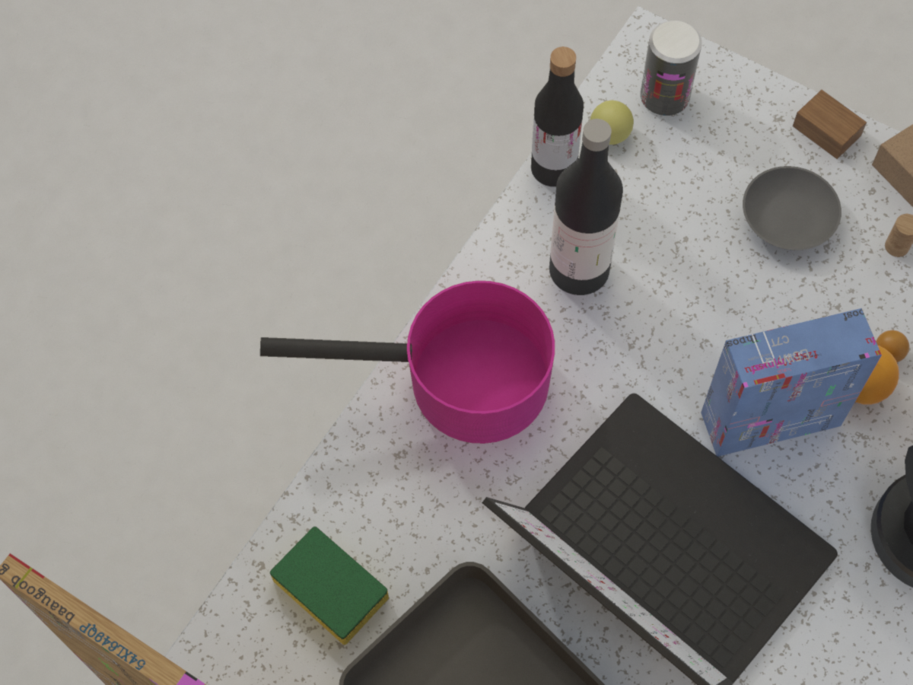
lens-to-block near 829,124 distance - 1.9 metres
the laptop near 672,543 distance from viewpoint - 1.6 metres
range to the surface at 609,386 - 1.7 metres
